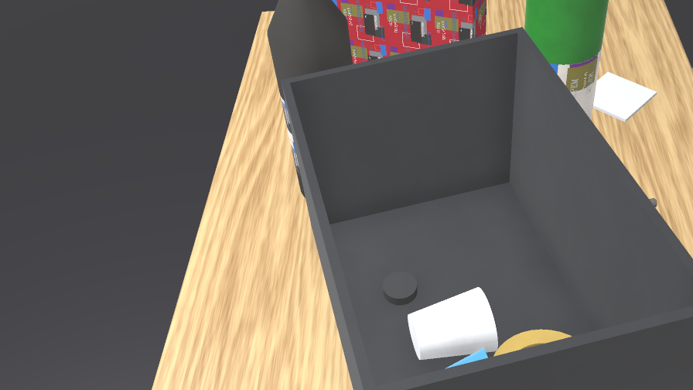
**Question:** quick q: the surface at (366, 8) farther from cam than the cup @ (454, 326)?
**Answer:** yes

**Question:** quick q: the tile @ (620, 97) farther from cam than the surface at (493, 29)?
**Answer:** no

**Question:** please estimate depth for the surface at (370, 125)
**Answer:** 0.833 metres

